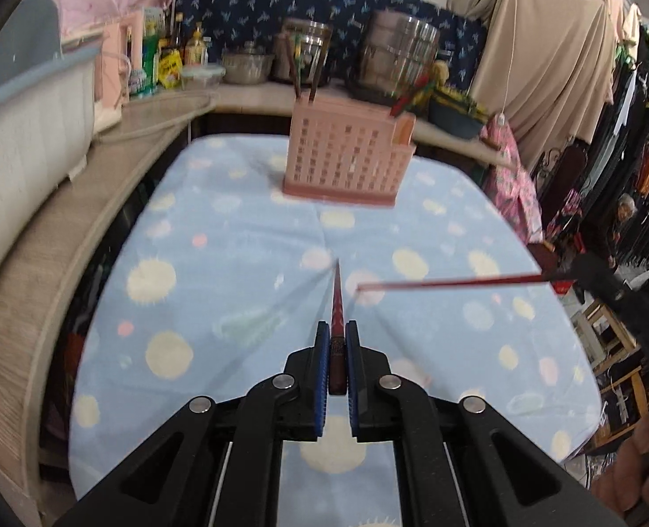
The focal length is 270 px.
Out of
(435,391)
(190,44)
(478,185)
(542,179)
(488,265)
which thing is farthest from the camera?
(542,179)

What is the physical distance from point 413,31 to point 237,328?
37.81 inches

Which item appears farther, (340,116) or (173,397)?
(340,116)

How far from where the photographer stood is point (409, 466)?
0.04 metres

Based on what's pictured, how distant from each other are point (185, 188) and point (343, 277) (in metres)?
0.28

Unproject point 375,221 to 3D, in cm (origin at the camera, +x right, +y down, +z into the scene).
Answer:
(7.5, -6.3, 39.6)

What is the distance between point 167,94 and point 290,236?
0.71m

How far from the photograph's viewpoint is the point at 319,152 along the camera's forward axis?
35.5 cm

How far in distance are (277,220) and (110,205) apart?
220 mm

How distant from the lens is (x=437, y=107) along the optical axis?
0.79 m

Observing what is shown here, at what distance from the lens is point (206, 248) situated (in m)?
0.30

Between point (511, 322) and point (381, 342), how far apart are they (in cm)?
20.6

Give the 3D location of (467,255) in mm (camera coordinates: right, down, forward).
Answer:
(222, -11, 384)

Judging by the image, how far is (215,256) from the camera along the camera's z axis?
297 mm

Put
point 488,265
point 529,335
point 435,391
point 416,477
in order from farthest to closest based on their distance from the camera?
point 488,265, point 529,335, point 435,391, point 416,477

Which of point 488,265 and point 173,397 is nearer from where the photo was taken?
point 173,397

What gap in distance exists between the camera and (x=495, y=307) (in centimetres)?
32.1

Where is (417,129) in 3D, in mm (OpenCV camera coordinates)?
(289, -417, 742)

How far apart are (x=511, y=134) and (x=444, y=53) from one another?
19.73 inches

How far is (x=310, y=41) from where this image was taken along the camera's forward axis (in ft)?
2.30

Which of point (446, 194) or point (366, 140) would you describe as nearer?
point (366, 140)

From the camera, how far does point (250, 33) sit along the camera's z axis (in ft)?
2.78

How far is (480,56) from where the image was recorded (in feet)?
2.83
